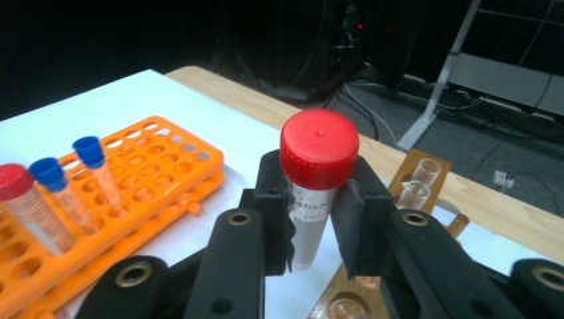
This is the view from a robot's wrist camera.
> Relative to the red-capped tube at pixel (314, 193), how far back does the white table at pixel (133, 106) sit?
Approximately 370 millimetres.
> In three-dimensional space, how far apart are the white table at pixel (133, 106) and point (194, 150)?
Looks like 219 millimetres.
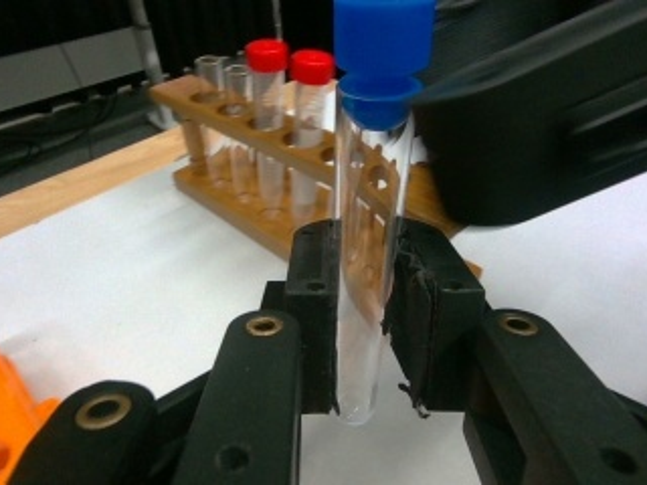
> In three-dimensional space, how far apart are point (47, 334) and the blue-capped test tube at pixel (364, 225)?
Looks like 251 millimetres.
